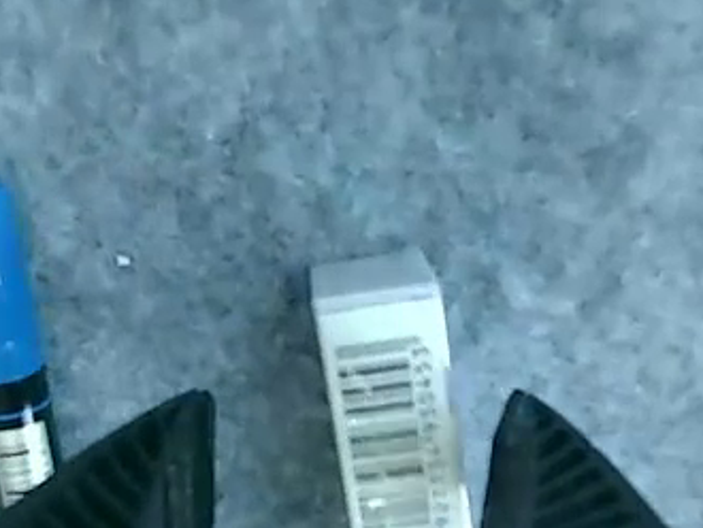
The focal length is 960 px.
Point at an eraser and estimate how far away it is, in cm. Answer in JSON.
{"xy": [401, 490], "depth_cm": 12.3}
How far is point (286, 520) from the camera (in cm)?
14.2
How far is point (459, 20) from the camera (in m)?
0.123
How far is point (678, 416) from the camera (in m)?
0.137
